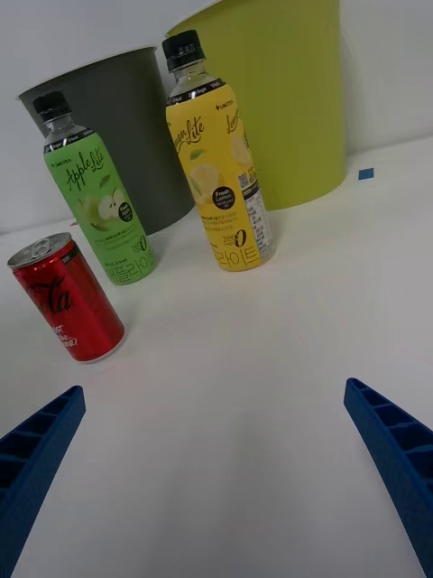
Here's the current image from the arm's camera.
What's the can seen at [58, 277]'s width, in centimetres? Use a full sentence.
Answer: A grasp on the can seen at [58, 277] requires a jaw opening of about 5.0 centimetres.
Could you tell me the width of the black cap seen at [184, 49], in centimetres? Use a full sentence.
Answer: In reality, the black cap seen at [184, 49] is 2.8 centimetres wide.
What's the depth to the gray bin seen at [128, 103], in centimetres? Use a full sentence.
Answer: The gray bin seen at [128, 103] is at a depth of 44.6 centimetres.
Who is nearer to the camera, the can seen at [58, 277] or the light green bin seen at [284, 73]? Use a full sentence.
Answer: Comparing the can seen at [58, 277] and the light green bin seen at [284, 73], the smaller distance from the camera belongs to the can.
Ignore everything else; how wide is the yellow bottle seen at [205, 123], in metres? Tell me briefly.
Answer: The yellow bottle seen at [205, 123] is roughly 0.060 metres across.
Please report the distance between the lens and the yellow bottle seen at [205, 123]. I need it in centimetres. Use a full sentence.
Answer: The camera is separated from the yellow bottle seen at [205, 123] by 28.5 centimetres.
